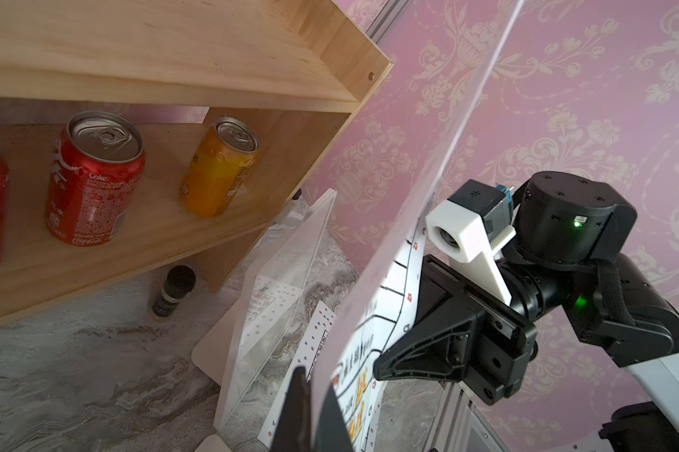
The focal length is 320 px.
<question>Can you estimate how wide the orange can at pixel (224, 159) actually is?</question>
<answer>Roughly 6 cm</answer>
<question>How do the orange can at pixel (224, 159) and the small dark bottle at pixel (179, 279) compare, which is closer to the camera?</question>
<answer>The orange can</answer>
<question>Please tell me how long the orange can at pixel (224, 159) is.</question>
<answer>Roughly 12 cm</answer>
